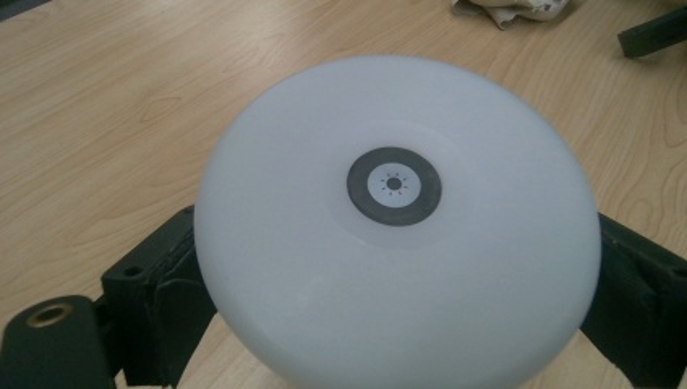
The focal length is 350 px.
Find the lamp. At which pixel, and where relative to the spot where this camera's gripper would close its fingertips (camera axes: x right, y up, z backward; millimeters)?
[397,235], offset (-1, -1, 51)

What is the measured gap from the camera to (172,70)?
0.863ft

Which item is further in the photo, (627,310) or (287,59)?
(287,59)

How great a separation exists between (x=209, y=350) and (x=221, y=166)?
0.129m

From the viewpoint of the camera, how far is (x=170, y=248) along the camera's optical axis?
69 mm

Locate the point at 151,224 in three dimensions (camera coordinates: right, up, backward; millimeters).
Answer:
(-108, -17, -198)

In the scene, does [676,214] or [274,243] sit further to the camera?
[676,214]

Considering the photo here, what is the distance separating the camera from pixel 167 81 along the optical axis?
0.257 meters

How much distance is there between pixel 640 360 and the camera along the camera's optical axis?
64 millimetres

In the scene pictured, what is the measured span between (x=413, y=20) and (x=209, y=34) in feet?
0.558

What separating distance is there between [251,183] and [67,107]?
10.03 inches

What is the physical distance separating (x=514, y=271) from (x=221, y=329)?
5.90 inches

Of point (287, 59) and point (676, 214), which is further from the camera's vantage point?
point (287, 59)

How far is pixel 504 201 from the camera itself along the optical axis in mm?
65

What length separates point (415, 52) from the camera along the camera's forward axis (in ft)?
0.900

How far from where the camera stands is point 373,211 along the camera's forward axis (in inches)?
2.49

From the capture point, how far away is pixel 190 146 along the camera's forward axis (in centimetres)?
22.6

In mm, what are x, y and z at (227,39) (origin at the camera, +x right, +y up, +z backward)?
(-92, 125, -282)
